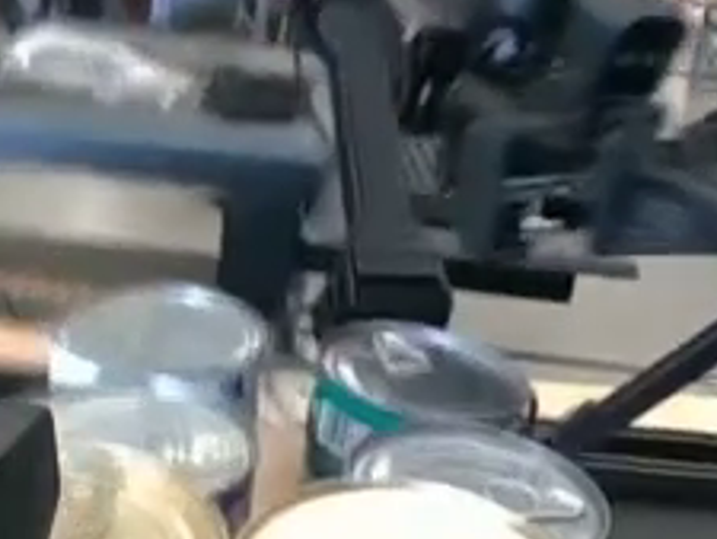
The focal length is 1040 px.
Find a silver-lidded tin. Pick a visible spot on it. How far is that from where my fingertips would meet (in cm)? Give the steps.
Where the fingertips would meet: pixel (452, 449), depth ≈ 11.0 cm
Silver-lidded tin: pixel (479, 460), depth ≈ 34.7 cm
Forward = object depth - fingertip depth = 34.7 - 11.0 = 23.7 cm
Right of the fingertips ≈ 3.1 cm
Down from the fingertips ≈ 4.5 cm
Distance = sqrt(forward^2 + right^2 + down^2) = sqrt(23.7^2 + 3.1^2 + 4.5^2) = 24.3 cm
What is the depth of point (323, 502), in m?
0.28
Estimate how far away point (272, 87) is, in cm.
118.5
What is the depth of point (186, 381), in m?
0.37
